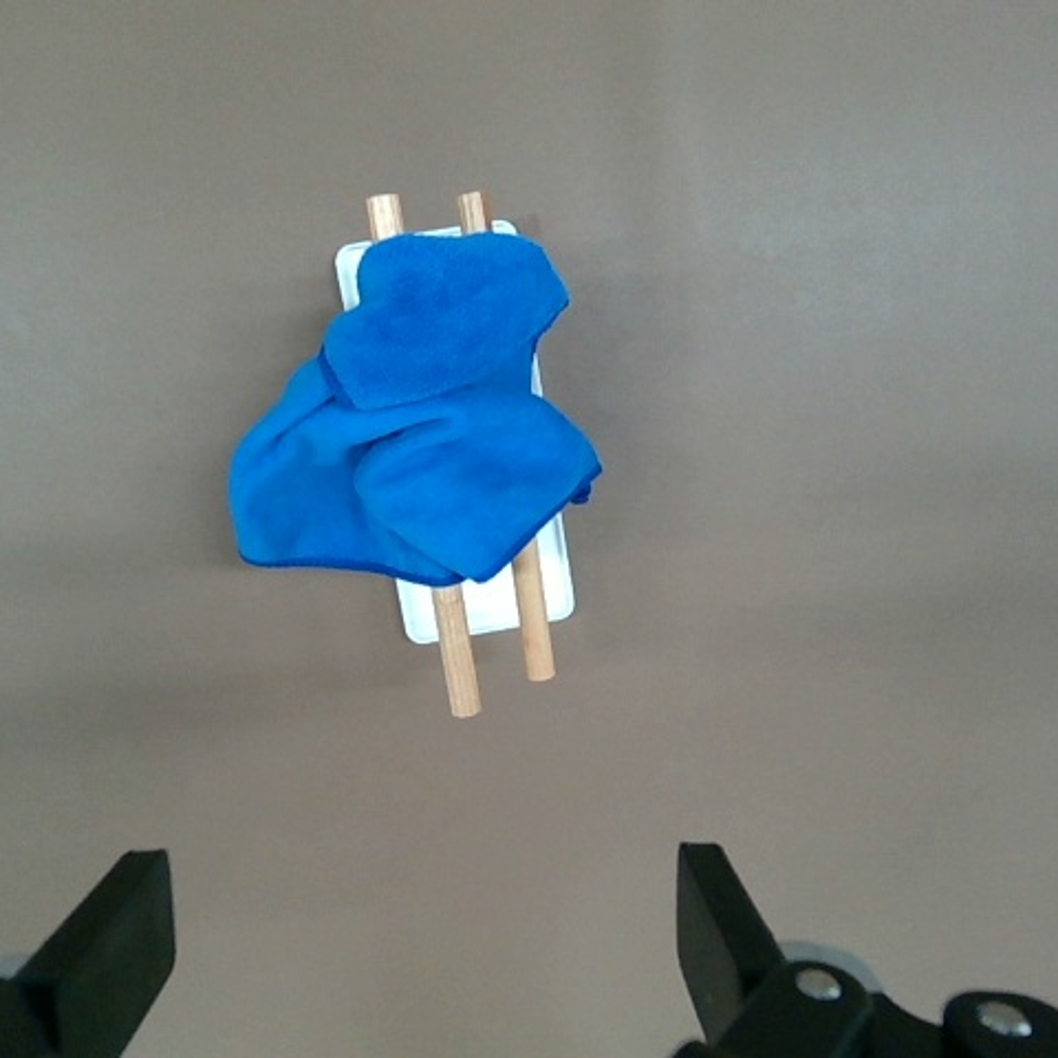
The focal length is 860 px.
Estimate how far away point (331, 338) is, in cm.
35.9
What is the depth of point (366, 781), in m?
0.546
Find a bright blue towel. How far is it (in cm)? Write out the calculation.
Location: (411, 461)
Edges: (408, 236), (418, 580)
Size in the image = √((418 − 408)² + (580 − 236)²) = 344 px
Physical size ≈ 15.2 cm
Distance from the camera = focal length × physical size / size in the image = 860 × 15.2 / 344 = 38.0 cm
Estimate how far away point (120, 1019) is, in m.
0.129
